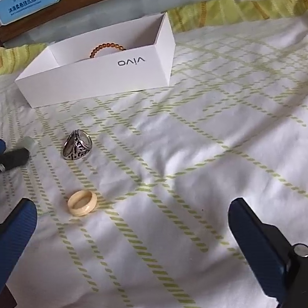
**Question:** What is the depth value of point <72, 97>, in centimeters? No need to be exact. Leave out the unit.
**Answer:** 25

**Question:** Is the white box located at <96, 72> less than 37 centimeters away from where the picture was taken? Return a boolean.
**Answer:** true

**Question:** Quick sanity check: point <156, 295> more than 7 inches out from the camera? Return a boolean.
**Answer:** false

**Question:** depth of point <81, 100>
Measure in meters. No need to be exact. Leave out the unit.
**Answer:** 0.25

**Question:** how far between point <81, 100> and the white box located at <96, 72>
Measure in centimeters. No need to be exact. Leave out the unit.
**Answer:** 4

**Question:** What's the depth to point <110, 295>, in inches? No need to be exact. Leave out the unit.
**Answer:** 5

